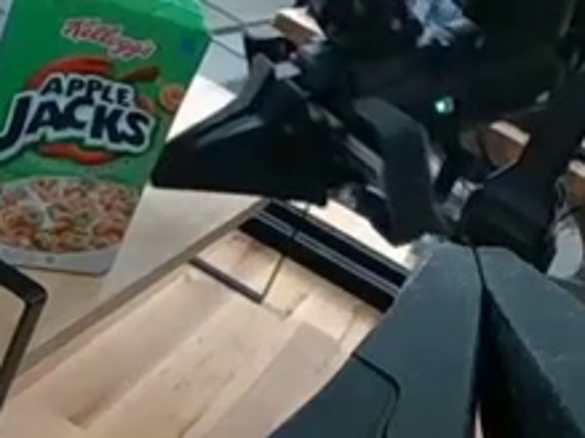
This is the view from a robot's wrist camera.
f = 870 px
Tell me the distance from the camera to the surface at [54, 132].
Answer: 34.8 centimetres.
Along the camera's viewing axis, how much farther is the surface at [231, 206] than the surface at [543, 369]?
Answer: 44.5 centimetres.
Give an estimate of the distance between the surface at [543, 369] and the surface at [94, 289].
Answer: 33.6 centimetres.
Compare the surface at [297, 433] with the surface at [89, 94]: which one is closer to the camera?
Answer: The surface at [297, 433].
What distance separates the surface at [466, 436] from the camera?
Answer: 6.3 centimetres.
